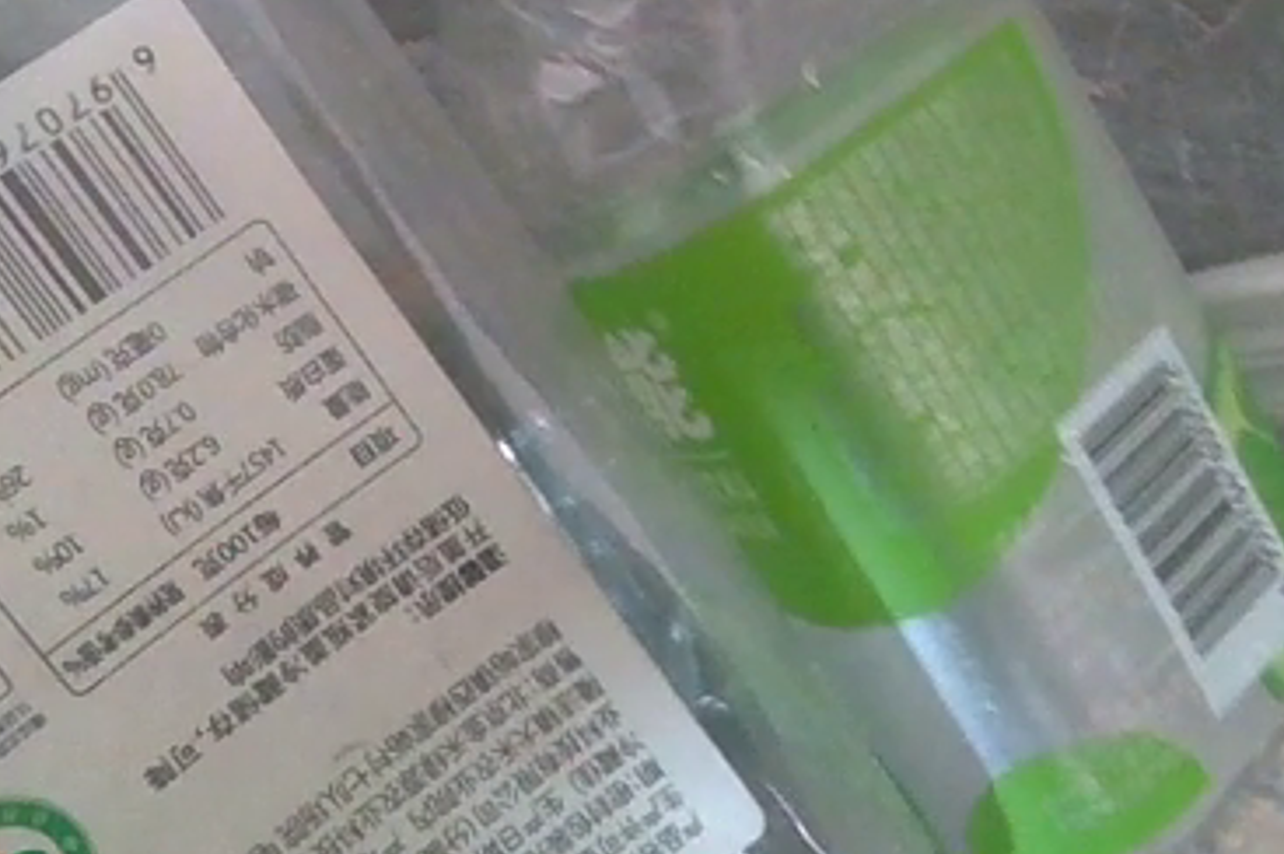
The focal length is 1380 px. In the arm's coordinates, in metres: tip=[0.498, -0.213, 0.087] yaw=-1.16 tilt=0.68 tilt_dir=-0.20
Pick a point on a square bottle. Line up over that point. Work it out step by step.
Square bottle: pixel (858, 327)
Spot straight below the gripper: (531, 742)
Gap right in the picture ≈ 0.028 m
Gap up in the picture ≈ 0.034 m
Picture right, in the arm's axes = (cos(yaw), sin(yaw)) = (cos(-1.16), sin(-1.16)) = (0.399, -0.917)
Picture up, in the arm's axes = (-sin(yaw), cos(yaw)) = (0.917, 0.399)
Move = gap right · picture right + gap up · picture up = 0.028 · (0.399, -0.917) + 0.034 · (0.917, 0.399) = (0.042, -0.012) m
Target = tip + move = (0.498, -0.213) + (0.042, -0.012) = (0.540, -0.225) m
Distance to move = √(0.042² + (-0.012)²) = 0.044 m
Lined up to begin with (within 0.02 m)? 0.044 ≥ 0.02, so no
